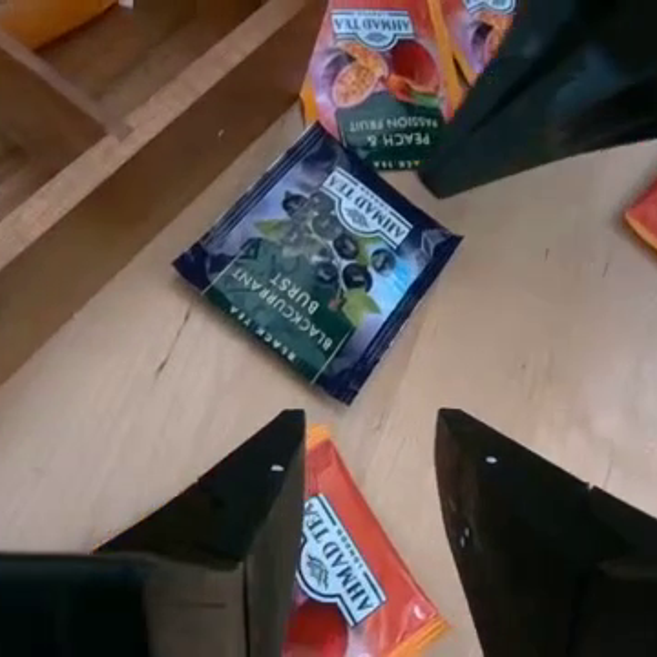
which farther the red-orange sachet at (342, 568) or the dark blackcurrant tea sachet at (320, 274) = The dark blackcurrant tea sachet.
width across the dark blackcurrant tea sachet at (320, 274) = 6 centimetres.
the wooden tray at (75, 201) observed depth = 12 centimetres.
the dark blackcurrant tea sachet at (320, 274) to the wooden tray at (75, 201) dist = 8 centimetres.
